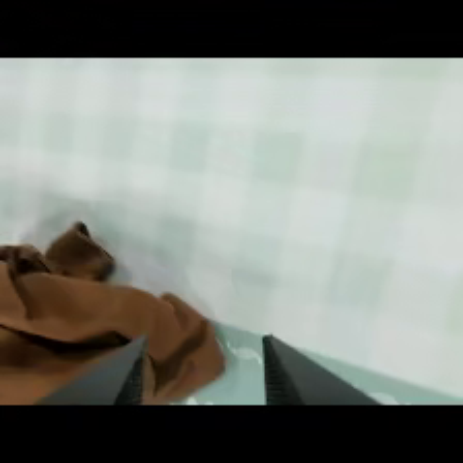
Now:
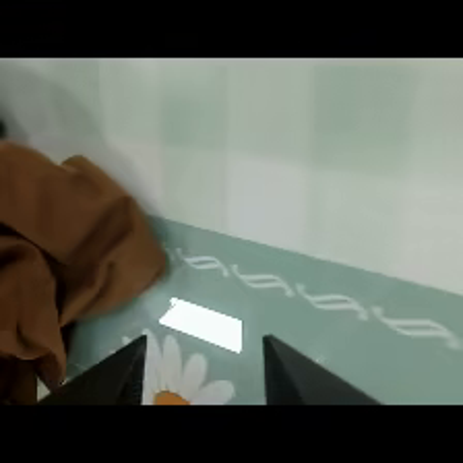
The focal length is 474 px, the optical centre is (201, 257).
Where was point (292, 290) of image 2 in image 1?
hidden
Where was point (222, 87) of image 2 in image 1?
[275, 244]
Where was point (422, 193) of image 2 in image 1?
[390, 318]
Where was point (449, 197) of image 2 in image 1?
[404, 322]
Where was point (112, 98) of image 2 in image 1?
[198, 237]
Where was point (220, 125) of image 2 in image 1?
[271, 264]
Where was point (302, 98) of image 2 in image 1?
[324, 257]
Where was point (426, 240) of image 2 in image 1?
[392, 345]
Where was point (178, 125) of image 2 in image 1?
[243, 260]
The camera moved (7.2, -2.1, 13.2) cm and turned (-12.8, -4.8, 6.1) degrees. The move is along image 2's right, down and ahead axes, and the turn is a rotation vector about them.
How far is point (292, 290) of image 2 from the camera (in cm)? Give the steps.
Match in image 1: hidden, so can't triangulate
Depth ~ 23.0 cm
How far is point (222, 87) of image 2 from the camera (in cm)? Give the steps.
Match in image 1: (275, 244)
Lens distortion: small
Without the rotation = (275, 244) rotated by (12.8, 4.8, -6.1) degrees = (312, 124)
Parallax in x = 312 - 222 = 90 px
Pixels from centre = 312 - 201 = 111 px
Depth = (focal length * move right - pixels from centre * move ahead) / parallax = (474 * 7.2 - 111 * 13.2) / 90 = (3412.8 - 1465.2) / 90 = 1947.6 / 90 = 21.6 cm
